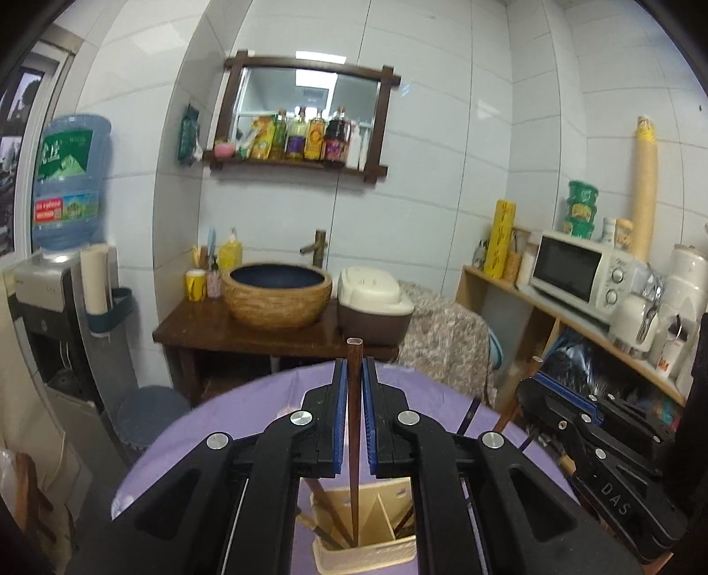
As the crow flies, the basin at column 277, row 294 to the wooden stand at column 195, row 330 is 30.1 centimeters.
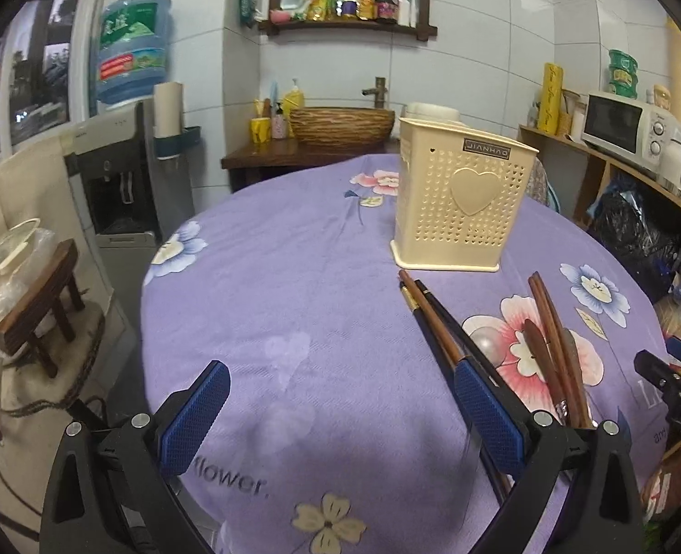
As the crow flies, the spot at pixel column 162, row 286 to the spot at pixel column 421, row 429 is 28.5 centimeters.
